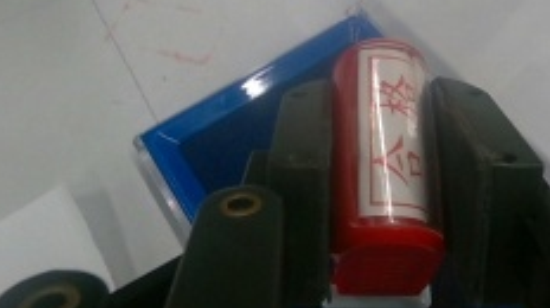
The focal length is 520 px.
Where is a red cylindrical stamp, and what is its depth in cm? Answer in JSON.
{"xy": [387, 247], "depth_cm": 8.2}
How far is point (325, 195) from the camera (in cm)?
7.7
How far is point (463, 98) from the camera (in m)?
0.093
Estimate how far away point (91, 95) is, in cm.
18.1
